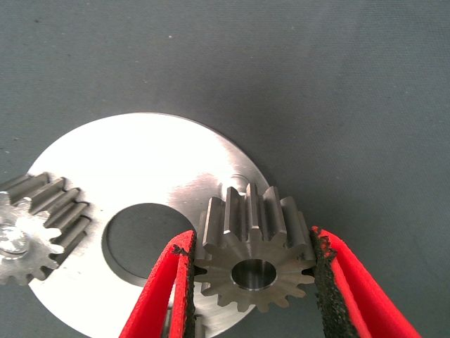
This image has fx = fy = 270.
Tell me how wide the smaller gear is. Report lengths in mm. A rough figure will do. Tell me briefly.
Close to 35 millimetres.
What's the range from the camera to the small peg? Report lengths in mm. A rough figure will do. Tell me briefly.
Around 132 millimetres.
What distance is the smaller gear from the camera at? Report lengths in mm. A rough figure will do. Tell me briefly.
Roughly 84 millimetres.
